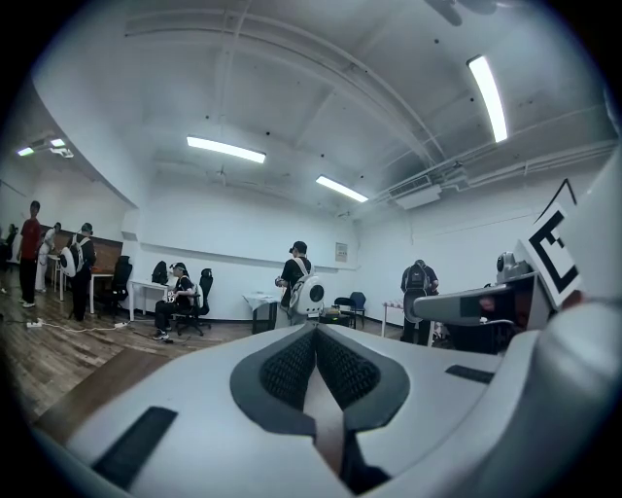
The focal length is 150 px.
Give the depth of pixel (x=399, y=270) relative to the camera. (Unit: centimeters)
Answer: about 365 cm
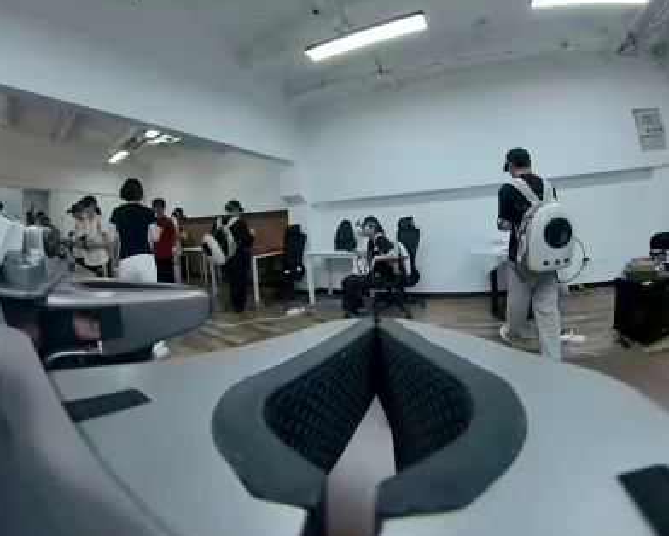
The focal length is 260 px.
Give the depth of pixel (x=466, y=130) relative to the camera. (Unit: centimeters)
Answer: about 299 cm
